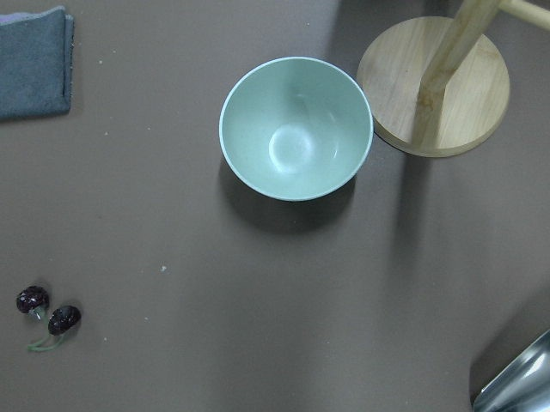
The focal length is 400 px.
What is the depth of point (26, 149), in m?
0.419
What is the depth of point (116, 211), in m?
0.398
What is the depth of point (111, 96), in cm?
42.6
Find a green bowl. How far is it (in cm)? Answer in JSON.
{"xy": [296, 116], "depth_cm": 39.3}
